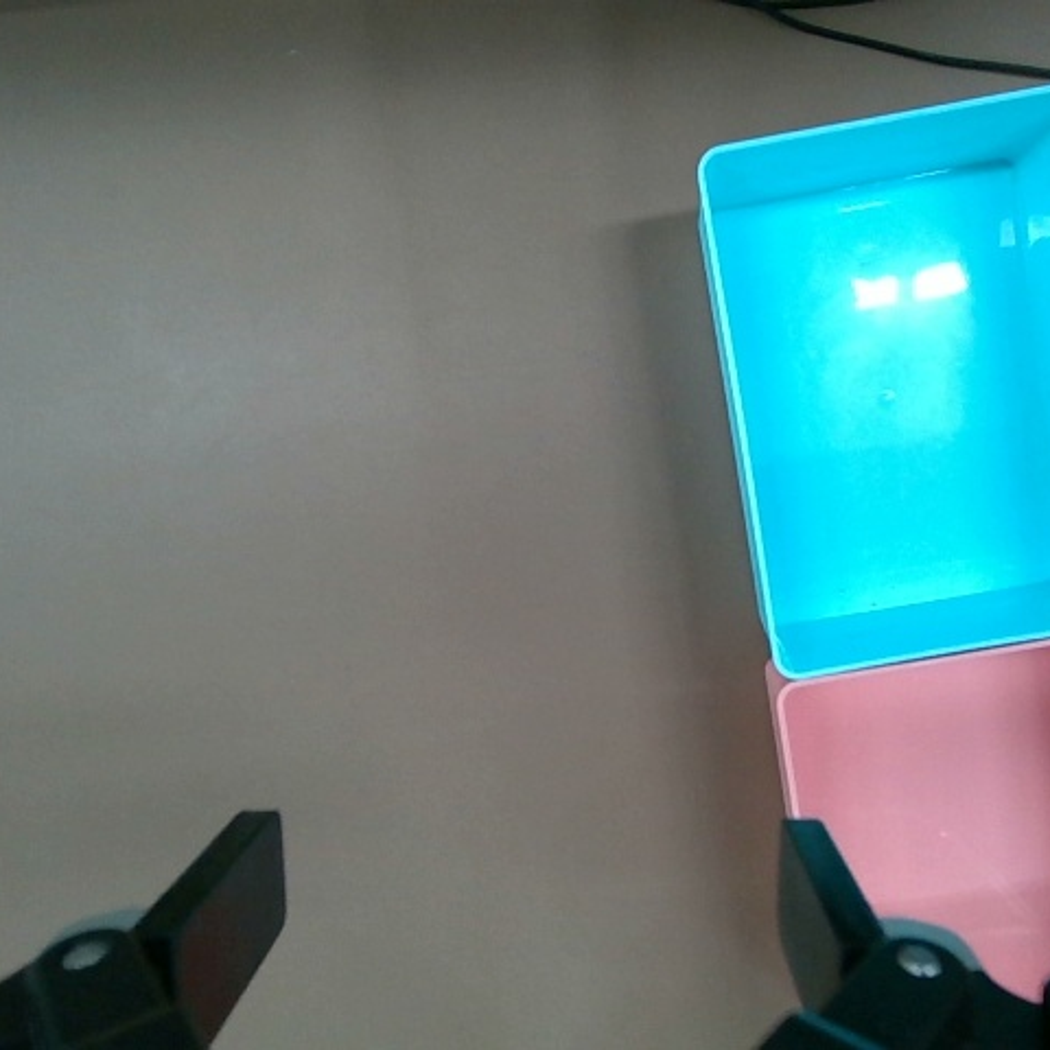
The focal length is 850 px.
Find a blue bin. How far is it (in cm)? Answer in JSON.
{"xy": [922, 272], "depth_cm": 59.3}
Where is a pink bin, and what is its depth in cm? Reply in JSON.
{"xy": [998, 792], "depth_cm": 62.0}
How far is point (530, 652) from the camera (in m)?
0.621
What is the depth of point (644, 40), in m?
0.583
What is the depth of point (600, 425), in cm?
60.6
